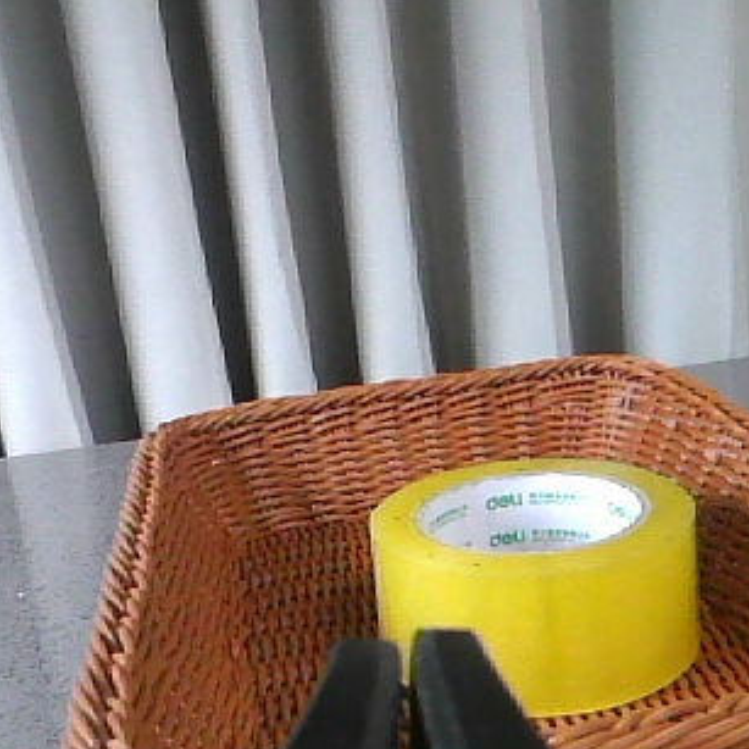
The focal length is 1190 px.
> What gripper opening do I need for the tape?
approximately 10.3cm
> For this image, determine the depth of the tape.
approximately 36.4cm
